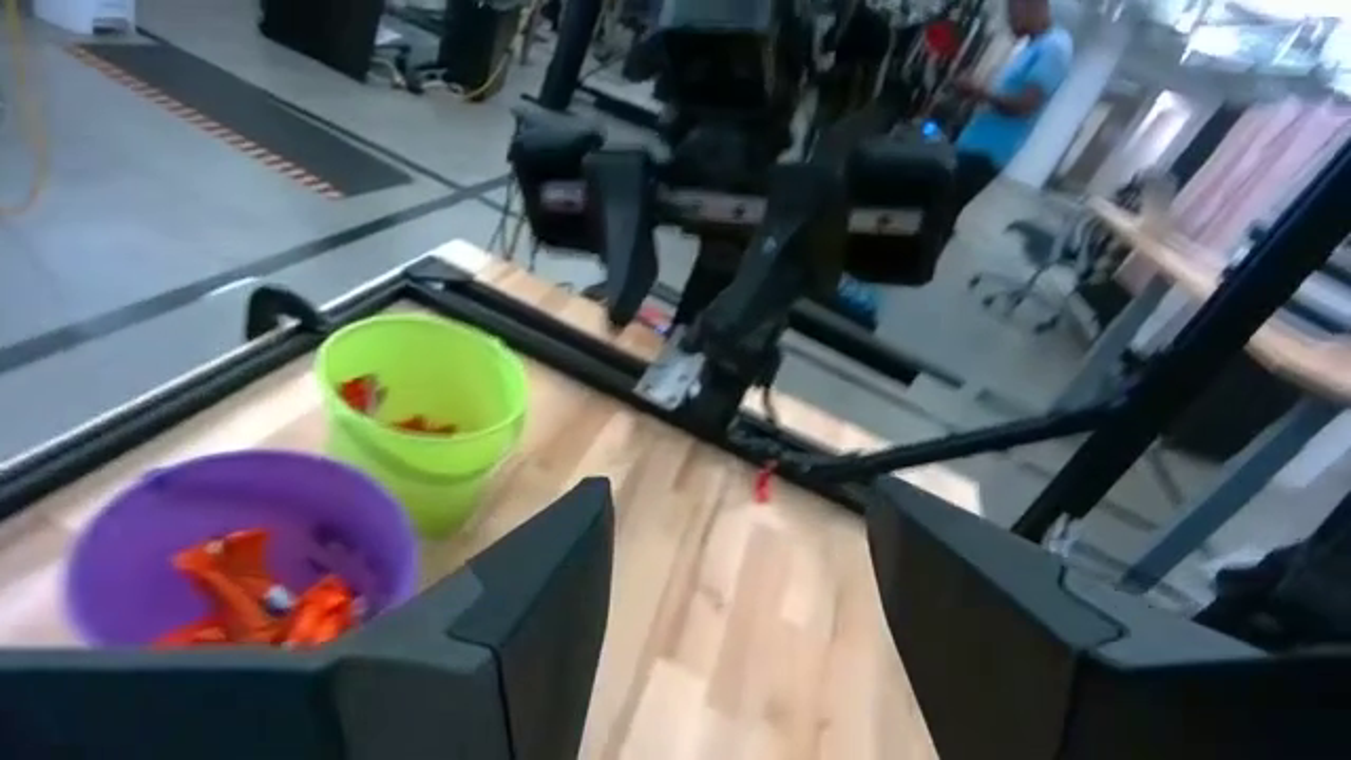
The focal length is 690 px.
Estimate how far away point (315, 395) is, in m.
0.60
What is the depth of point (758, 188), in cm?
28.9
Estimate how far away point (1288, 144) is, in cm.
325.5
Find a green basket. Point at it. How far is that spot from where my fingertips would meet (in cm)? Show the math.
Where the fingertips would meet: pixel (744, 506), depth ≈ 11.0 cm
Green basket: pixel (448, 370), depth ≈ 56.5 cm
Forward = object depth − fingertip depth = 56.5 − 11.0 = 45.5 cm
Right of the fingertips ≈ -20.3 cm
Down from the fingertips ≈ -3.2 cm
Straight-line distance = √(forward² + right² + down²) = √(45.5² + (-20.3)² + (-3.2)²) = 49.9 cm
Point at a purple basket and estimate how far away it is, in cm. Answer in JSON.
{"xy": [292, 495], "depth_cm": 40.1}
